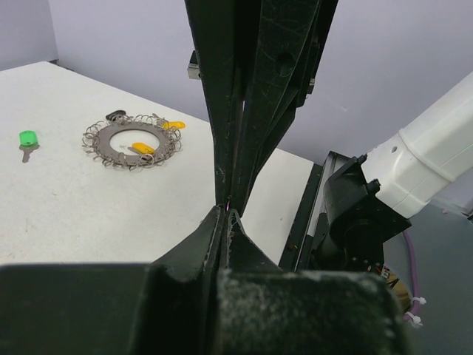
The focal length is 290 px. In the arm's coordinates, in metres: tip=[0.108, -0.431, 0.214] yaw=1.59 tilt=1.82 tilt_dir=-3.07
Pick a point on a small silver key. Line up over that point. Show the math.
Small silver key: pixel (26, 149)
Where the gripper would land: below the image
Offset right in the image: about -0.295 m
Offset up in the image: about 0.278 m
Image right, in the arm's axes = (cos(yaw), sin(yaw)) = (cos(1.59), sin(1.59)) = (-0.019, 1.000)
Image up, in the arm's axes = (-sin(yaw), cos(yaw)) = (-1.000, -0.019)
Move = offset right * image right + offset up * image up = -0.295 * (-0.019, 1.000) + 0.278 * (-1.000, -0.019) = (-0.272, -0.300) m
Target = tip + move = (0.108, -0.431) + (-0.272, -0.300) = (-0.164, -0.731) m
Length of the move = sqrt((-0.272)^2 + (-0.300)^2) = 0.405 m
Lined up to begin with (within 0.02 m)? 0.405 >= 0.02, so no
